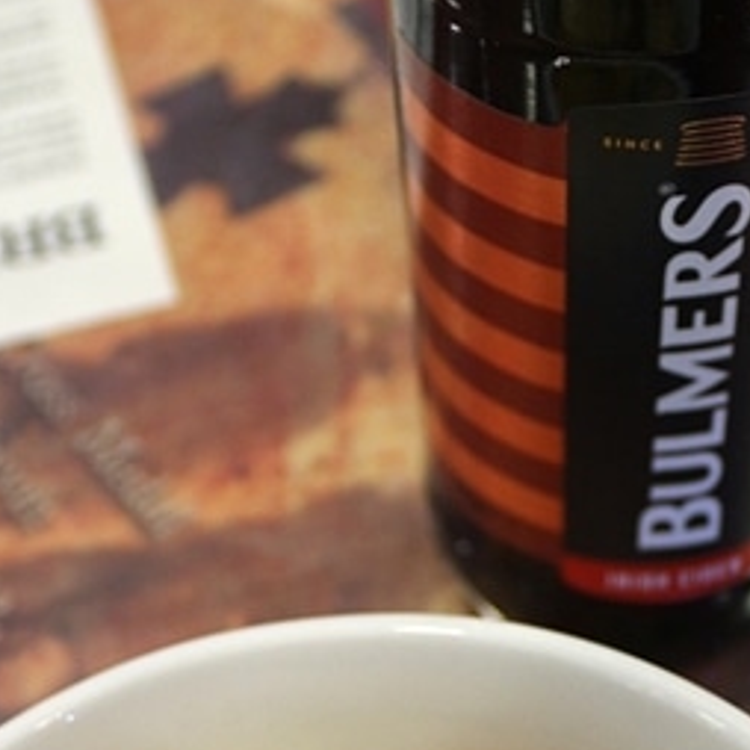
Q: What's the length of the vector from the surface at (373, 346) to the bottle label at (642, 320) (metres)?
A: It's about 0.138 m.
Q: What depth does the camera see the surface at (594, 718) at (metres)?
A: About 0.394 m from the camera.
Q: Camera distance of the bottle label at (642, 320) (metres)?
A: It's roughly 0.396 m from the lens.
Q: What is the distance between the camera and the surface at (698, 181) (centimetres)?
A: I'd estimate 37.8 cm.
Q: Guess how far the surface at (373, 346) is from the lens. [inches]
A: I'd estimate 20.8 in.
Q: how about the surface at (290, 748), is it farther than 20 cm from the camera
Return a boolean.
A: True
